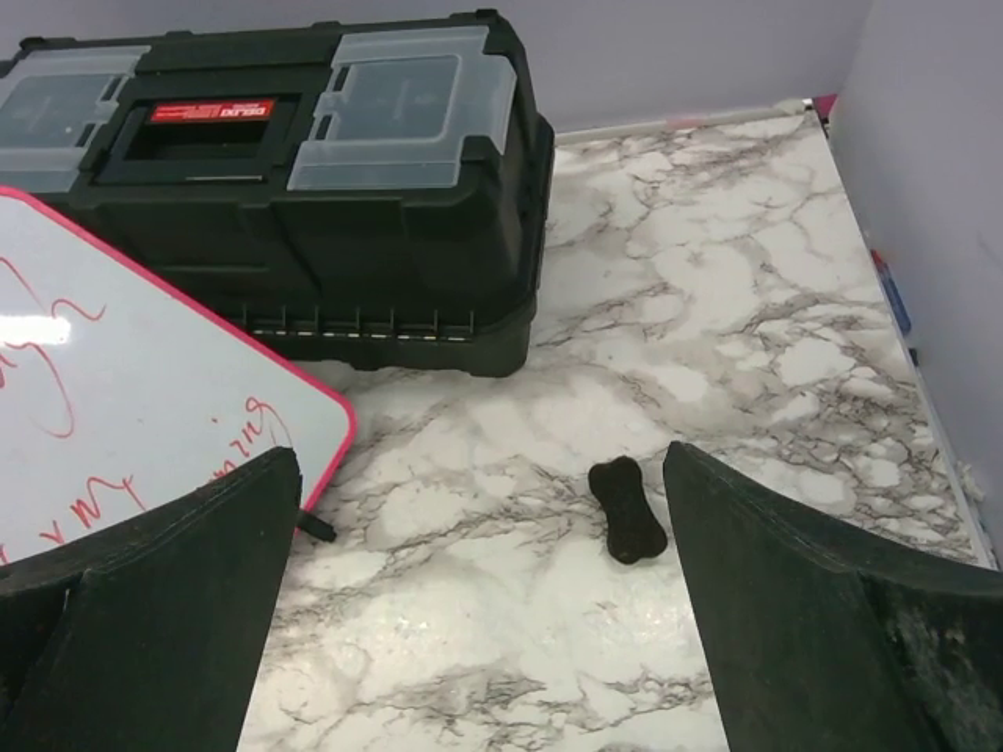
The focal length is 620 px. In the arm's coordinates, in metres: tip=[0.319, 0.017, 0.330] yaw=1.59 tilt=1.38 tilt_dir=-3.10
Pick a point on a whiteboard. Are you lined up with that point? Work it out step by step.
Whiteboard: pixel (137, 398)
Spot straight below the gripper: (560, 627)
Gap right in the image ≈ -0.261 m
Gap up in the image ≈ 0.131 m
Image right, in the arm's axes = (cos(yaw), sin(yaw)) = (cos(1.59), sin(1.59)) = (-0.019, 1.000)
Image up, in the arm's axes = (-sin(yaw), cos(yaw)) = (-1.000, -0.019)
Move = gap right * image right + gap up * image up = -0.261 * (-0.019, 1.000) + 0.131 * (-1.000, -0.019) = (-0.126, -0.263) m
Target = tip + move = (0.319, 0.017) + (-0.126, -0.263) = (0.193, -0.246) m
Length of the move = sqrt((-0.126)^2 + (-0.263)^2) = 0.292 m
Lined up (within 0.02 m)? 0.292 >= 0.02, so no
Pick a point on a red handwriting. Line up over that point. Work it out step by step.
Red handwriting: pixel (57, 304)
Spot straight below the gripper: (560, 627)
Gap right in the image ≈ -0.290 m
Gap up in the image ≈ 0.172 m
Image right, in the arm's axes = (cos(yaw), sin(yaw)) = (cos(1.59), sin(1.59)) = (-0.019, 1.000)
Image up, in the arm's axes = (-sin(yaw), cos(yaw)) = (-1.000, -0.019)
Move = gap right * image right + gap up * image up = -0.290 * (-0.019, 1.000) + 0.172 * (-1.000, -0.019) = (-0.166, -0.293) m
Target = tip + move = (0.319, 0.017) + (-0.166, -0.293) = (0.153, -0.276) m
Length of the move = sqrt((-0.166)^2 + (-0.293)^2) = 0.337 m
Lined up before the move (within 0.02 m)? 0.337 >= 0.02, so no
